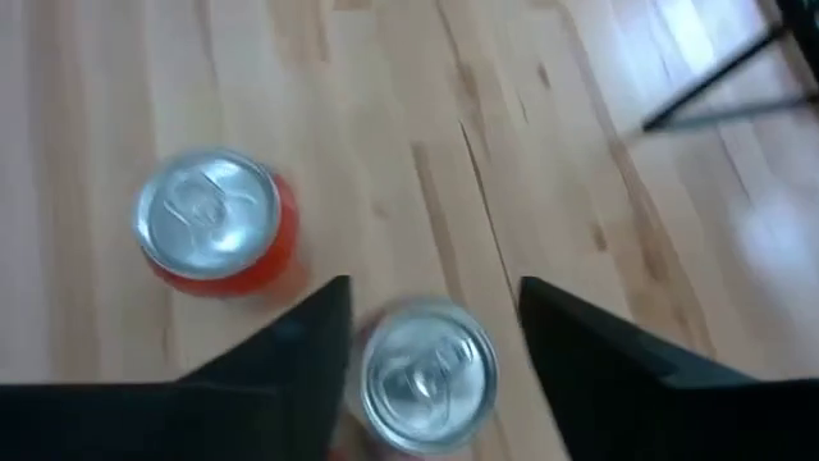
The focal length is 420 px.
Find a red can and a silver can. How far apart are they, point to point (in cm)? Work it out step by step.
Red can: at (214, 210), depth ≈ 16.4 cm
Silver can: at (422, 386), depth ≈ 15.8 cm
Gap across the image ≈ 10.6 cm
Depth gap = 16.4 − 15.8 = 0.6 cm
Straight-line distance = √(gap across the image² + depth gap²) = √(10.6² + 0.6²) = 10.6 cm
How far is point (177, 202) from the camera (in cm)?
16.2
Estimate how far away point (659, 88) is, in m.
0.364
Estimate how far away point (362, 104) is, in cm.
31.8
